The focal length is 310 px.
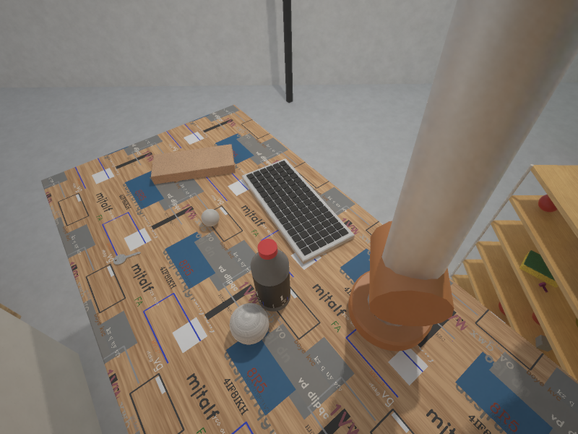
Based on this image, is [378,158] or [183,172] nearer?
[183,172]

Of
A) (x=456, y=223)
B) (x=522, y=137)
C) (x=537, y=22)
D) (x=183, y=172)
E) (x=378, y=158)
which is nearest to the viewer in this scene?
(x=537, y=22)

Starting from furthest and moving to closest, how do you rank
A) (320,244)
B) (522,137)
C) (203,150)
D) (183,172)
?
1. (203,150)
2. (183,172)
3. (320,244)
4. (522,137)

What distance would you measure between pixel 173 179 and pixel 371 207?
1.297 m

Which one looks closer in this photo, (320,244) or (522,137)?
(522,137)

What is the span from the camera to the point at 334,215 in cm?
71.1

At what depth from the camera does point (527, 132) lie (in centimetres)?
25.0

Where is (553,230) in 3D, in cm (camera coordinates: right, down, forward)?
(84.5, 4.3, 100.7)

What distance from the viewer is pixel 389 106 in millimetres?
2544

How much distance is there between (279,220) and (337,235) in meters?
0.131

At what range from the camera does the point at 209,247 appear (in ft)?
2.233

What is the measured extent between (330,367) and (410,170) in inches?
14.14

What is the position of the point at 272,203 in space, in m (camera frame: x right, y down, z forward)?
(-0.040, -0.031, 0.735)

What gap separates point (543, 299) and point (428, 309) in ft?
2.826

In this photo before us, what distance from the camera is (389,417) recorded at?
471 millimetres

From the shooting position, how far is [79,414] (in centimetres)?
108.4

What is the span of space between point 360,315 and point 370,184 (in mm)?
1529

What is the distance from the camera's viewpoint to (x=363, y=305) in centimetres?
54.9

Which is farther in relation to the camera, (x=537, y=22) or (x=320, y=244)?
(x=320, y=244)

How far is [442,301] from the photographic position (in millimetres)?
403

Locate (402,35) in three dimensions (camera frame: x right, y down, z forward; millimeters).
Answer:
(891, -1432, 2478)

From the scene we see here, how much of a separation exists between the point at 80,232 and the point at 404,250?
699mm

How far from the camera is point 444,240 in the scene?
340mm
